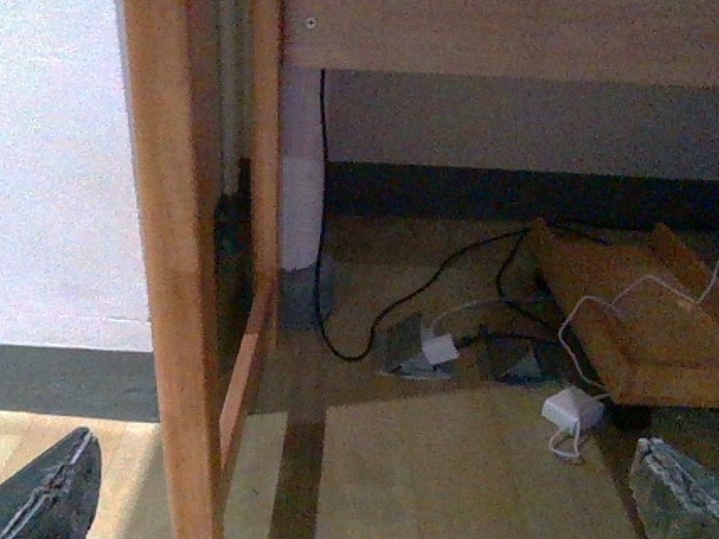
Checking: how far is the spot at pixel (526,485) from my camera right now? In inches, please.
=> Roughly 31.4in
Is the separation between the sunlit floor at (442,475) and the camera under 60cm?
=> No
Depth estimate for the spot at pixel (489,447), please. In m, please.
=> Roughly 0.855m
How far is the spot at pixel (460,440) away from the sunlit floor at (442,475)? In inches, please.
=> Roughly 2.8in
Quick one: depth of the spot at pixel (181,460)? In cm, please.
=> Roughly 46.3cm
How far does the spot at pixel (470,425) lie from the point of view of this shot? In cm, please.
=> Roughly 89.0cm
